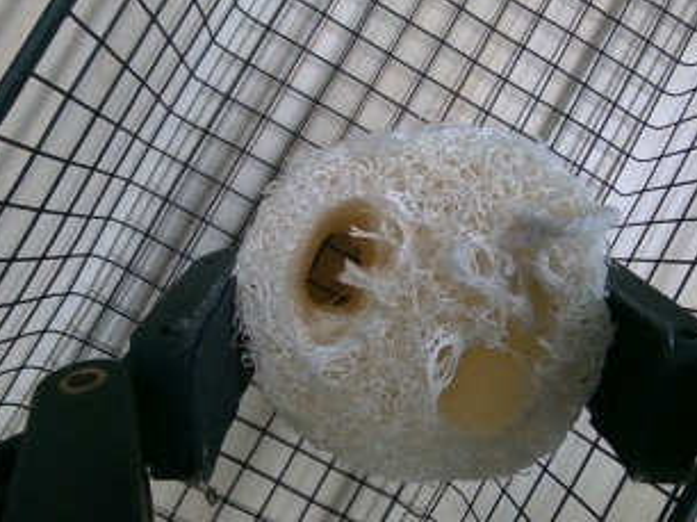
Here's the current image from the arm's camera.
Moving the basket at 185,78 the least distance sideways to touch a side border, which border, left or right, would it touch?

Left

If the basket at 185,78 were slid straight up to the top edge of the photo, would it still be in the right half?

No

